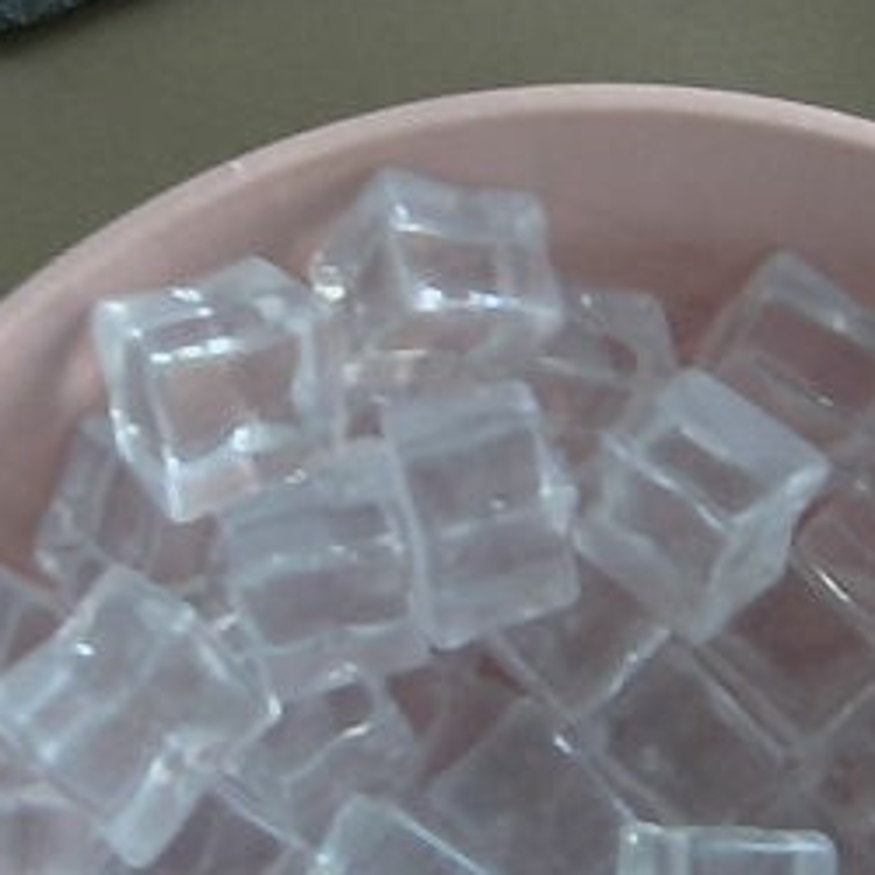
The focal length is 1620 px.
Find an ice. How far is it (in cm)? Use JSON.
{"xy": [225, 372], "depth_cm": 19.4}
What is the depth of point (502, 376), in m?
0.205
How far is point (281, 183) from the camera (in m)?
0.191
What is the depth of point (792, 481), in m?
0.198
